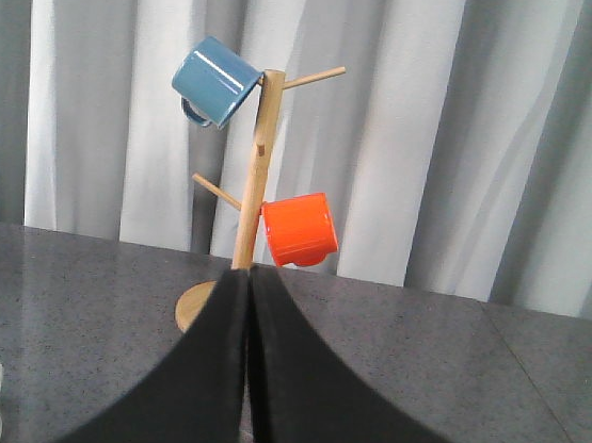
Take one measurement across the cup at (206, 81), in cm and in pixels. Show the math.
Real size ≈ 6.9 cm
Edges: (182, 64), (239, 105)
Size in the image = sqrt((239 - 182)^2 + (105 - 64)^2) = 70 px
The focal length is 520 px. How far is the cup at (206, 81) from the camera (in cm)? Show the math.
Depth = focal length * real size / size in the image = 520 * 6.9 / 70 = 51.3 cm
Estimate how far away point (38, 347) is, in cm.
51.4
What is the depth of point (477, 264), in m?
0.721
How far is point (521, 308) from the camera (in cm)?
74.0
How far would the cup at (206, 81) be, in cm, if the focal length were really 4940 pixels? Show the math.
Depth = focal length * real size / size in the image = 4940 * 6.9 / 70 = 486.9 cm
